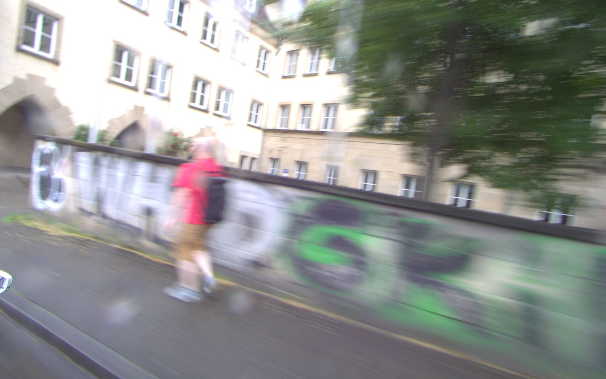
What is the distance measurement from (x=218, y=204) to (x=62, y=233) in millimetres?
4776

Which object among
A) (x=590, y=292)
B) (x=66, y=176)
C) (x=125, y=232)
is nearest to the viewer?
(x=590, y=292)

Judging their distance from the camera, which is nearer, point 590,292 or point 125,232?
point 590,292

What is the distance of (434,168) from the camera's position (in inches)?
168

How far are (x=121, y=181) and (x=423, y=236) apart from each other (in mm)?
4926

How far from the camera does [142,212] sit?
5.12 m

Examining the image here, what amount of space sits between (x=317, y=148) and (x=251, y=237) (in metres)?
17.4

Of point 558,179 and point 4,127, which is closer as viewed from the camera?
point 558,179

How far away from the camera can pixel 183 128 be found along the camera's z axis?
1915 cm

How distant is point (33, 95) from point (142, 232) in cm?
1301

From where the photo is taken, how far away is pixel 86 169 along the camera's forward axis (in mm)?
5872

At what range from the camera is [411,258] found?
3.11 m

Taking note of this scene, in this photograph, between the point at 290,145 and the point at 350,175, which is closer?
the point at 350,175

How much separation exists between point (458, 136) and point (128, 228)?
5.23m

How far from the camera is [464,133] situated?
11.9ft

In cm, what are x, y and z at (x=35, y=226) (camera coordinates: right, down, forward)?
(-559, 56, 647)

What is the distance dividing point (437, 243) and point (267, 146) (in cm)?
2180

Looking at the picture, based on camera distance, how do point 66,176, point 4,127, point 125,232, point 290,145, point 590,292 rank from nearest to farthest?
point 590,292
point 125,232
point 66,176
point 4,127
point 290,145

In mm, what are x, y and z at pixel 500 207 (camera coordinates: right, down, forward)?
(8994, 422, 14316)

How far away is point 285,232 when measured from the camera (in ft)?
12.4

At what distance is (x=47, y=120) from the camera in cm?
1423

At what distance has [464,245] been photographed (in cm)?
290

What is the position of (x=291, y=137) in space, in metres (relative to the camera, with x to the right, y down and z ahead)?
(-0.93, -4.15, 22.41)
